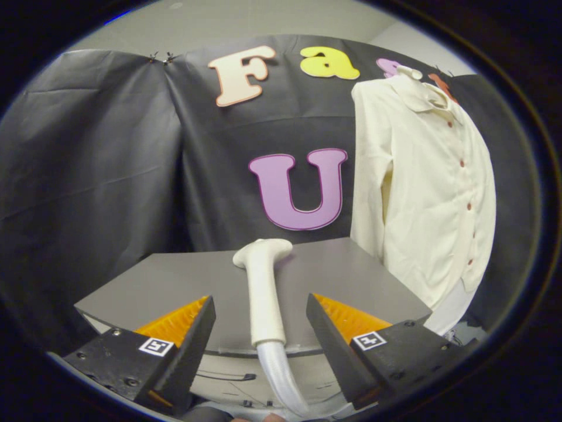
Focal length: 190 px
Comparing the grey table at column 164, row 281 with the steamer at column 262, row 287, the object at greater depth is the grey table.
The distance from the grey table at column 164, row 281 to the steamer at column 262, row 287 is 207 mm.
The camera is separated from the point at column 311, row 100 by 548 mm.
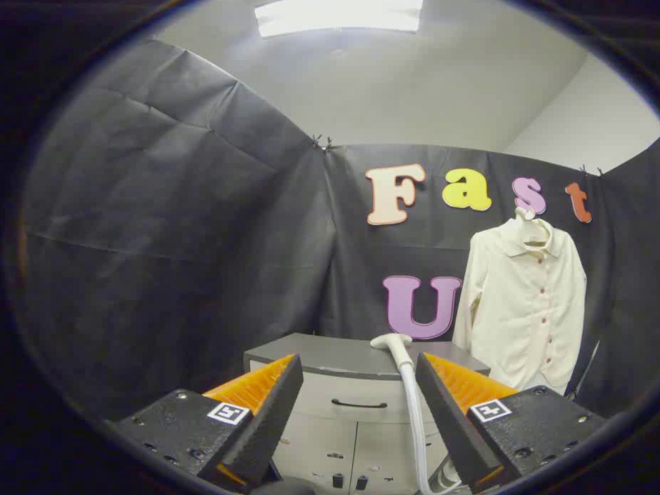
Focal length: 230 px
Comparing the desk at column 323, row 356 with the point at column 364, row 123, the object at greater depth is the point at column 364, row 123.
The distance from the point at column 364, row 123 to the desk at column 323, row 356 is 2498 mm.
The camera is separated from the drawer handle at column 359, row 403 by 345 mm.
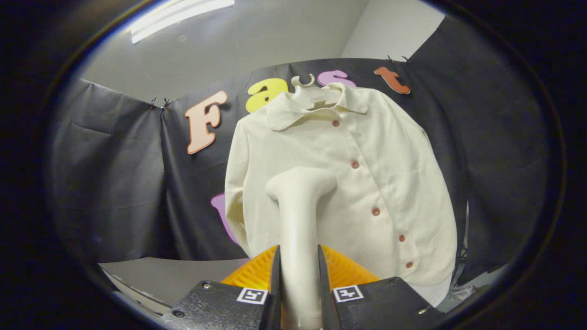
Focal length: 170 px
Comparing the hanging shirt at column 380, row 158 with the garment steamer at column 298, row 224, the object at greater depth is the hanging shirt.
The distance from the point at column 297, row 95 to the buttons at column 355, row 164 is 235 mm.
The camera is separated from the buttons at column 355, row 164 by 279 mm.
